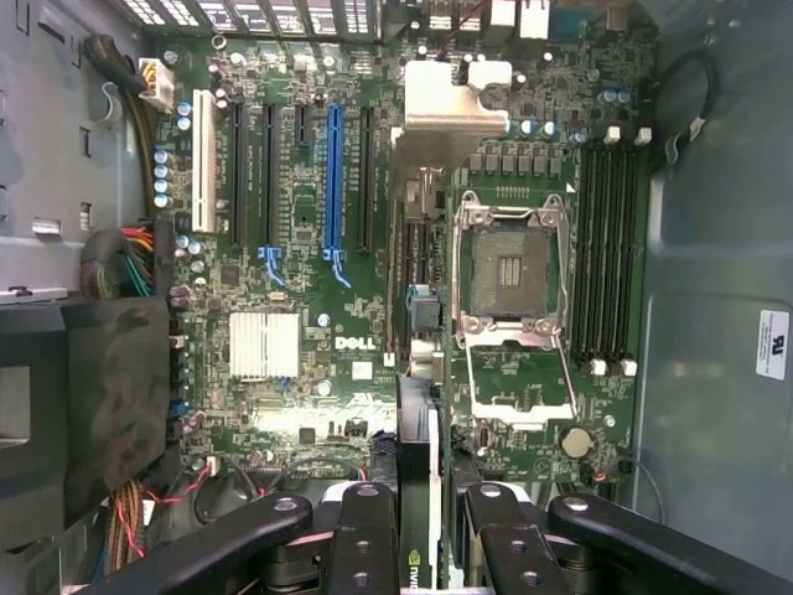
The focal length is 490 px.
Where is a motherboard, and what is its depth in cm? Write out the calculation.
Pixel: (320, 288)
Edge pixels: (175, 247), (642, 252)
Size in the image = √((642 − 175)² + (252 − 247)²) = 467 px
True size ≈ 30.3 cm
Distance from the camera = focal length × true size / size in the image = 490 × 30.3 / 467 = 31.8 cm
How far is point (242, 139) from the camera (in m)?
0.309
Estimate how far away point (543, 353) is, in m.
0.326
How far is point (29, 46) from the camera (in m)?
0.212
